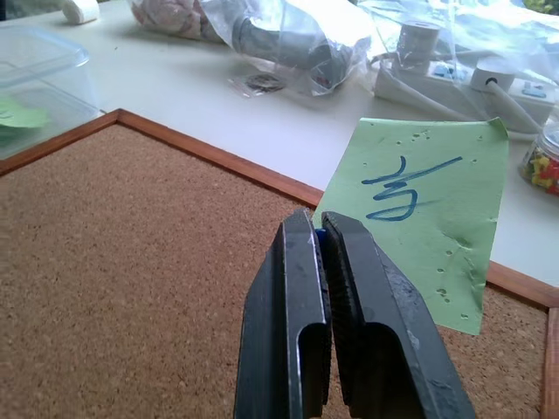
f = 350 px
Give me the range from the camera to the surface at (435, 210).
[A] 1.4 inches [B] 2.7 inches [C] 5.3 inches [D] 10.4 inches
C
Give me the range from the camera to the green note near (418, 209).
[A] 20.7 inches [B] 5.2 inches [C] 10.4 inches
B
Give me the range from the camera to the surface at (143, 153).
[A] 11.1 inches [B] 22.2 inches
A
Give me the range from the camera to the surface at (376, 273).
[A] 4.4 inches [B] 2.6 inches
B
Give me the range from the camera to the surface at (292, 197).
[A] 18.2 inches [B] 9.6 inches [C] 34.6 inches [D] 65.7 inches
B
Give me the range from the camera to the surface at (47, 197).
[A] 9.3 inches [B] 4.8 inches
A
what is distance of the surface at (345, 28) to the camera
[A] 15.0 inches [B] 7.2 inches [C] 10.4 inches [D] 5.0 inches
A
